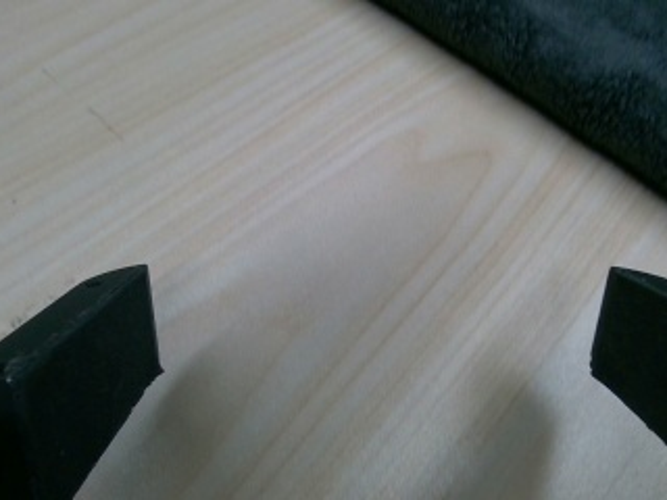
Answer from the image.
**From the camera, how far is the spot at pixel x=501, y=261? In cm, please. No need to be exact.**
Its depth is about 12 centimeters.

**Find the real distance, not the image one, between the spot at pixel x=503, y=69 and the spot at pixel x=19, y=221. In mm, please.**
It comes to 157 millimeters.

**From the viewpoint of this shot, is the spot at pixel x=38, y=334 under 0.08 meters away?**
yes

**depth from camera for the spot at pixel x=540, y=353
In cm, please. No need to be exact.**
11 centimeters, roughly.

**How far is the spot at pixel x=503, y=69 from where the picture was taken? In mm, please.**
The camera is 155 millimeters from the spot at pixel x=503, y=69.

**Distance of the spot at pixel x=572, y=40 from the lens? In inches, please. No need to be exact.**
I'd say 6 inches.

